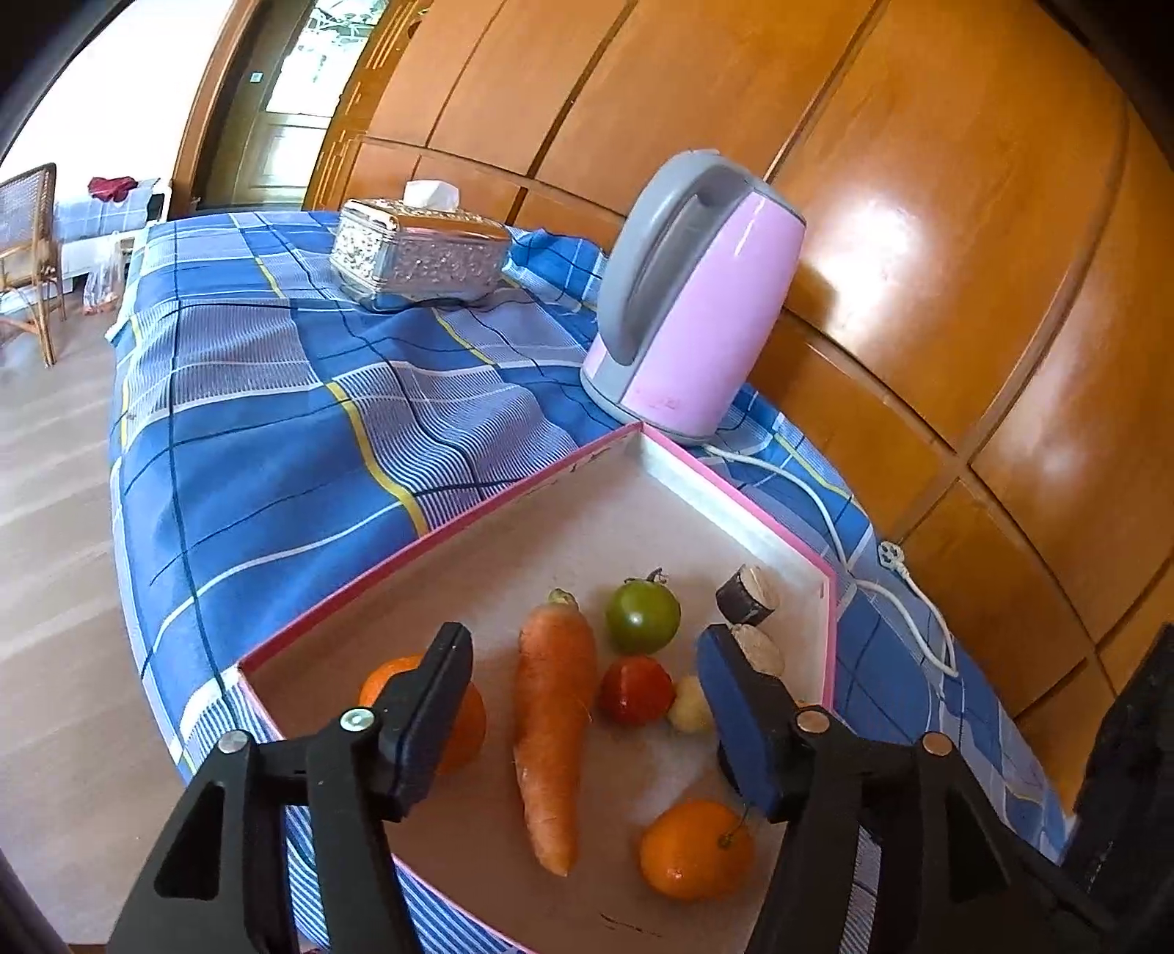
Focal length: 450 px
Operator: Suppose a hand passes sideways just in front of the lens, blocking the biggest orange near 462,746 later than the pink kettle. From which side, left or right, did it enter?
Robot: right
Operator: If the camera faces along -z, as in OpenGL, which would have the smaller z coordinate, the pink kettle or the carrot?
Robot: the pink kettle
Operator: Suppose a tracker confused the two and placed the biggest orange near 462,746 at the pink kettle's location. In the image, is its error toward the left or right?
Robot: right
